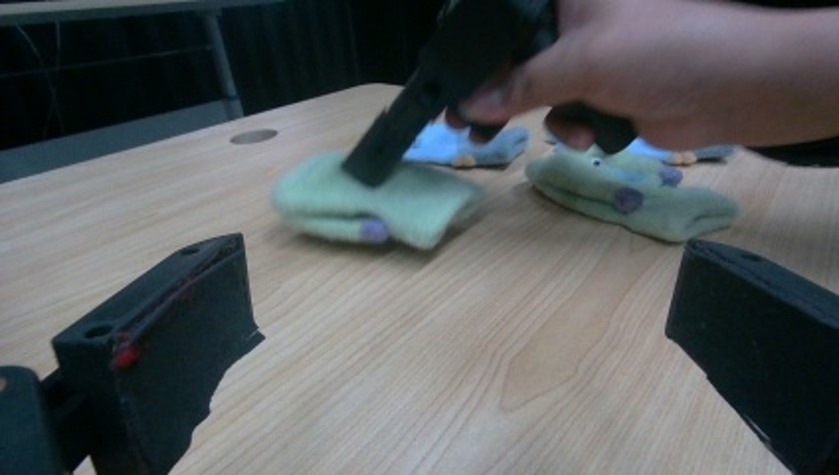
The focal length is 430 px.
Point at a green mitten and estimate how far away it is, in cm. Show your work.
Pixel: (339, 210)
Edges: (276, 188), (470, 215)
Apparent span = √((470 - 276)² + (215 - 188)²) = 196 px
Physical span ≈ 11.3 cm
Distance from the camera = focal length × physical span / apparent span = 430 × 11.3 / 196 = 24.8 cm
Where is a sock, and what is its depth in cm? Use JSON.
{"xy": [444, 147], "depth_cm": 36.6}
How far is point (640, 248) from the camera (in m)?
0.23
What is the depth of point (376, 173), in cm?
23.2
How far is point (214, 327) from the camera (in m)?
0.08
